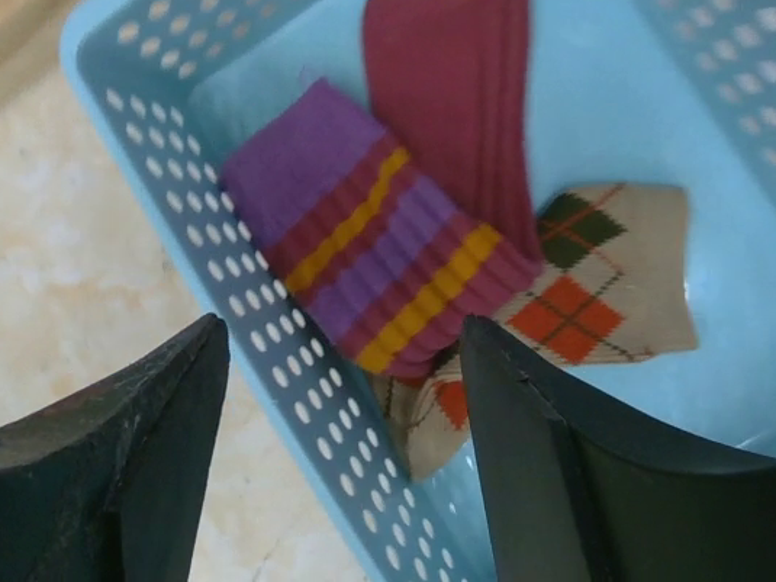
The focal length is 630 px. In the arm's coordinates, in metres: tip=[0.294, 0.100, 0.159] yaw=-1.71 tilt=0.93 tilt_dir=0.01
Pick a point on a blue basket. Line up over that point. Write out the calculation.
Blue basket: pixel (702, 87)
Where the gripper would land: (396, 302)
Offset right in the image ≈ 0.124 m
Offset up in the image ≈ 0.088 m
Image right, in the arm's axes = (cos(yaw), sin(yaw)) = (cos(-1.71), sin(-1.71)) = (-0.139, -0.990)
Image up, in the arm's axes = (-sin(yaw), cos(yaw)) = (0.990, -0.139)
Move = offset right × image right + offset up × image up = 0.124 × (-0.139, -0.990) + 0.088 × (0.990, -0.139) = (0.070, -0.135) m
Goal = tip + move = (0.294, 0.100) + (0.070, -0.135) = (0.364, -0.035) m
Length of the move = √(0.070² + (-0.135)²) = 0.152 m
Already lined up (within 0.02 m)? 0.152 ≥ 0.02, so no
